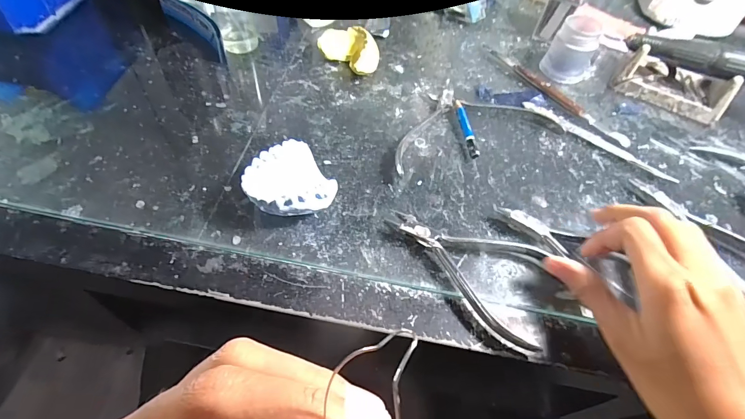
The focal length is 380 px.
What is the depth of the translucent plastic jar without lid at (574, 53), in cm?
38.3
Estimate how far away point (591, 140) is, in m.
0.338
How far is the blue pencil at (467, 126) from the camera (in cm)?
33.1
